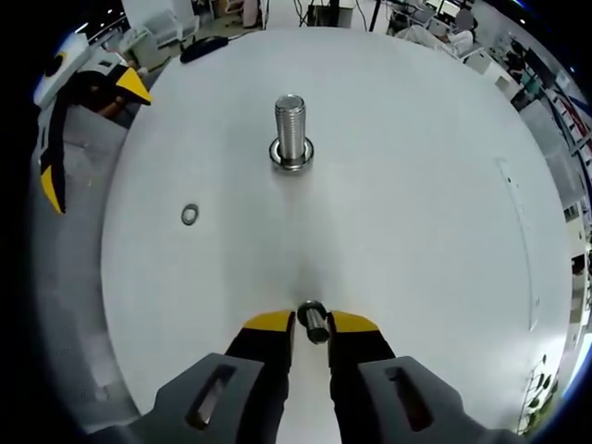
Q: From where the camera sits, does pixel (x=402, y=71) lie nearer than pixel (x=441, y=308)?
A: nope
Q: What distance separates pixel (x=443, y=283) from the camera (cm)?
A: Looks like 13.7 cm.
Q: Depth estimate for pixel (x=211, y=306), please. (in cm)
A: That's 13.1 cm.
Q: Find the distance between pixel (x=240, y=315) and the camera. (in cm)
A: Somewhere near 13.0 cm.
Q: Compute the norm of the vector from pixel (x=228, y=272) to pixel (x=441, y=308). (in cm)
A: I get 18.3 cm.
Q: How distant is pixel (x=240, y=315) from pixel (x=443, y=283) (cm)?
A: Just about 17.2 cm.
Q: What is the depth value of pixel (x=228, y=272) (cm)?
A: That's 13.9 cm.
